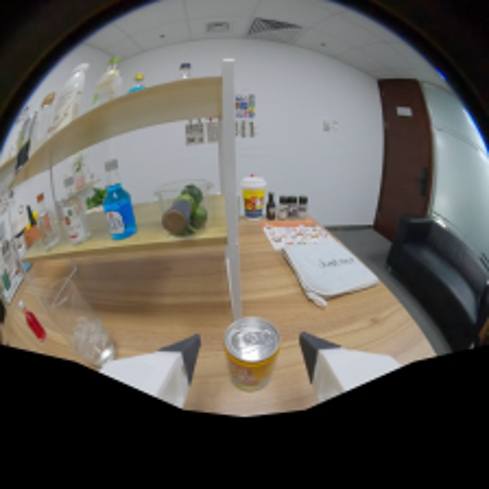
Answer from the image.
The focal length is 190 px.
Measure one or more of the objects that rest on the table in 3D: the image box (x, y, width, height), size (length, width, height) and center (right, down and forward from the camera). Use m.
yellow metal can: [225, 317, 54, 74], [0.051, 0.048, 0.096], [0.008, 0.130, 0.180] m

